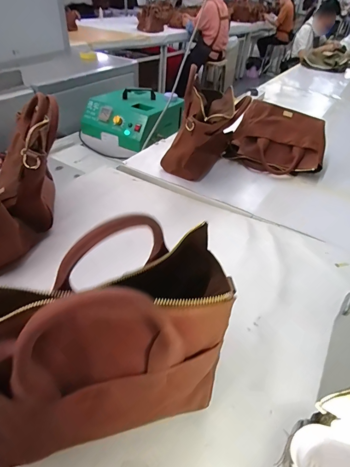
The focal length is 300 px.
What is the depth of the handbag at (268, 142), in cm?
92.9
